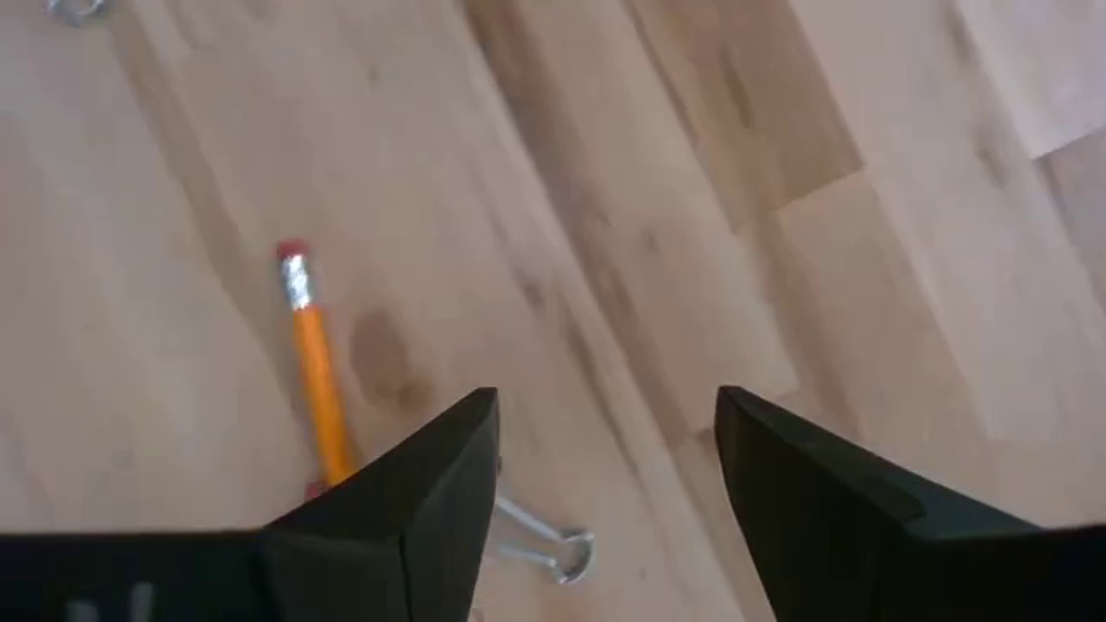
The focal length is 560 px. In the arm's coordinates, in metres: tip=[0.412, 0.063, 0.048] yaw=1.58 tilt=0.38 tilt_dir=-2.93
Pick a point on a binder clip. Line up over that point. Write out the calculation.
Binder clip: at (584, 560)
Where the gripper would land: (614, 377)
Error right in the picture ≈ -0.008 m
Error up in the picture ≈ -0.053 m
Picture right, in the arm's axes = (cos(yaw), sin(yaw)) = (cos(1.58), sin(1.58)) = (-0.009, 1.000)
Picture up, in the arm's axes = (-sin(yaw), cos(yaw)) = (-1.000, -0.009)
Move = error right * picture right + error up * picture up = -0.008 * (-0.009, 1.000) + (-0.053) * (-1.000, -0.009) = (0.053, -0.008) m
New position = tip + move = (0.412, 0.063) + (0.053, -0.008) = (0.465, 0.055) m
Length of the move = sqrt(0.053^2 + (-0.008)^2) = 0.054 m
Lined up before the move (within 0.02 m)? 0.054 >= 0.02, so no
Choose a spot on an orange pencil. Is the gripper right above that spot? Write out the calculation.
Orange pencil: at (315, 374)
Where the gripper would land: (614, 377)
Error right in the picture ≈ -0.086 m
Error up in the picture ≈ 0.001 m
Picture right, in the arm's axes = (cos(yaw), sin(yaw)) = (cos(1.58), sin(1.58)) = (-0.009, 1.000)
Picture up, in the arm's axes = (-sin(yaw), cos(yaw)) = (-1.000, -0.009)
Move = error right * picture right + error up * picture up = -0.086 * (-0.009, 1.000) + 0.001 * (-1.000, -0.009) = (0.000, -0.086) m
New position = tip + move = (0.412, 0.063) + (0.000, -0.086) = (0.412, -0.023) m
Length of the move = sqrt(0.000^2 + (-0.086)^2) = 0.086 m
Lined up (within 0.02 m)? 0.086 >= 0.02, so no
